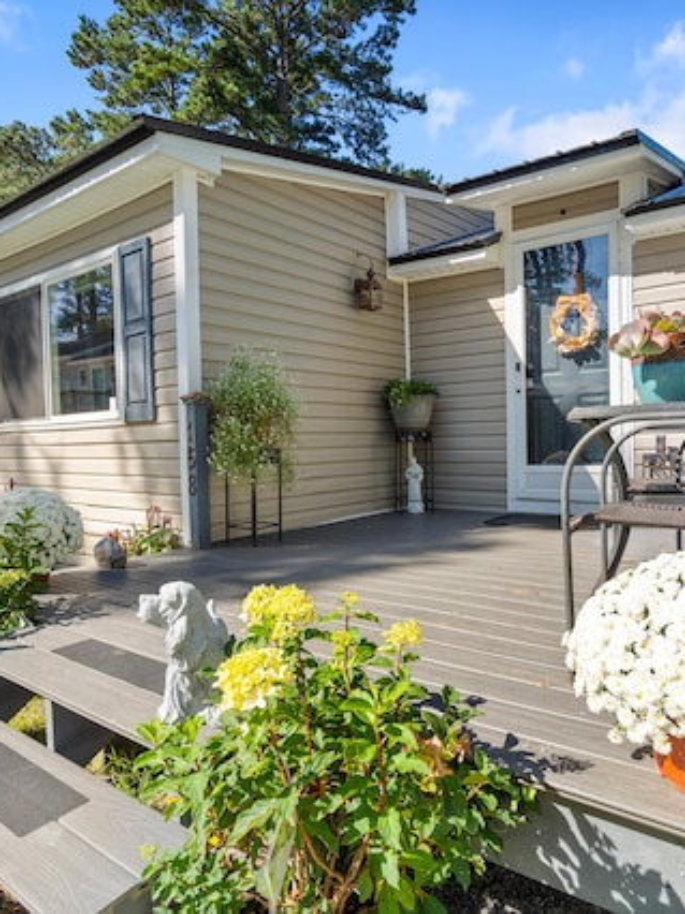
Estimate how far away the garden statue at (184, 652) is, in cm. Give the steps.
Edges: (174, 581), (202, 714)
True size ≈ 36.2 cm
Size in pixels = sqrt((202 - 174)^2 + (714 - 581)^2) = 136 px
Focal length ≈ 640 px
Depth = focal length * true size / size in pixels = 640 * 36.2 / 136 = 170.4 cm
